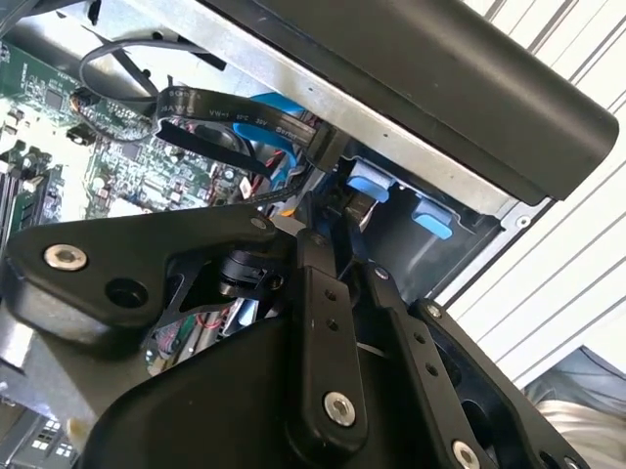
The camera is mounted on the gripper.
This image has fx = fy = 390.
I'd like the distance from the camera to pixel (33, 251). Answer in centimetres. ~6.5 cm
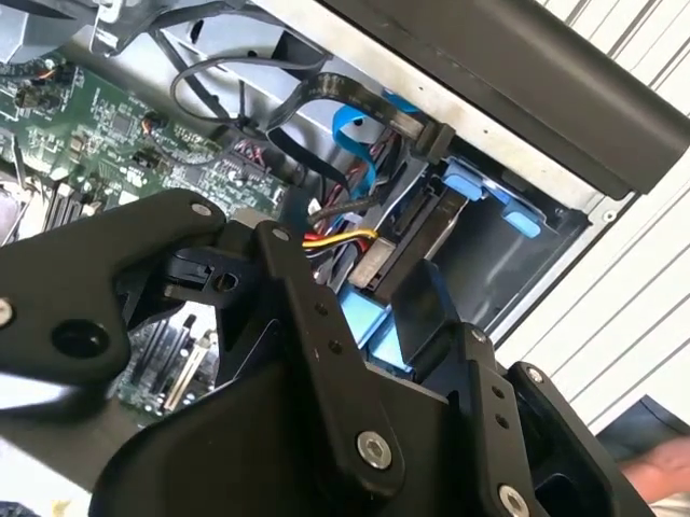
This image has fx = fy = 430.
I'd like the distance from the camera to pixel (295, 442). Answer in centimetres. ~6.8 cm
